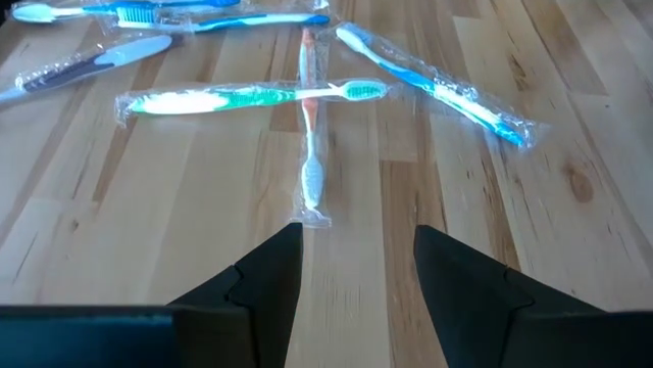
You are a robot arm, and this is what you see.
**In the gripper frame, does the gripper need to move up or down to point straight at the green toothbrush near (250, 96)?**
up

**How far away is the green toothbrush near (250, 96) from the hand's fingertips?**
171 mm

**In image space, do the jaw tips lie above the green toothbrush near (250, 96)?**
no

